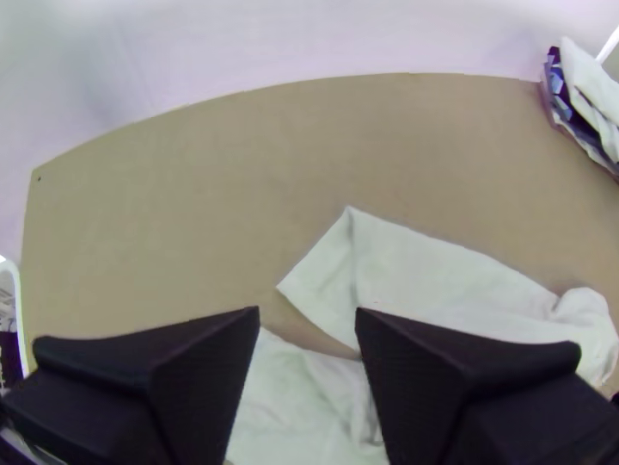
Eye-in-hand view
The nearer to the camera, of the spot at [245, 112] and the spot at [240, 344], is the spot at [240, 344].
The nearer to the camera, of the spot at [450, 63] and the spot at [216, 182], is the spot at [216, 182].
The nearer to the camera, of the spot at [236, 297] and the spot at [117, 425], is the spot at [117, 425].
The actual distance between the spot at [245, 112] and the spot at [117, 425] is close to 36.4 cm.
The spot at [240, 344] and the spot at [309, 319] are 18.1 cm apart.
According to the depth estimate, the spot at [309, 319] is 26.1 cm from the camera.
